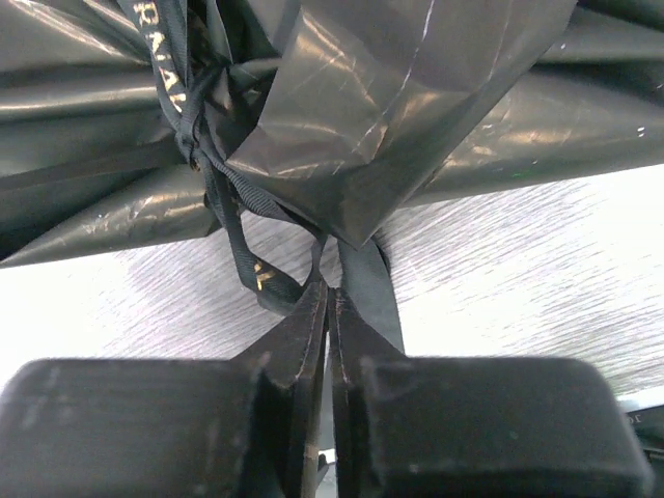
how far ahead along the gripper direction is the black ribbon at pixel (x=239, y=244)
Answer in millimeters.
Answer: ~7 millimeters
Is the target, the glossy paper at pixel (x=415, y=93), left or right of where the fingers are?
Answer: Right
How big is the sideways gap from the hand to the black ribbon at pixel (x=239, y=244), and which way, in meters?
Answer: Left by 0.029 meters
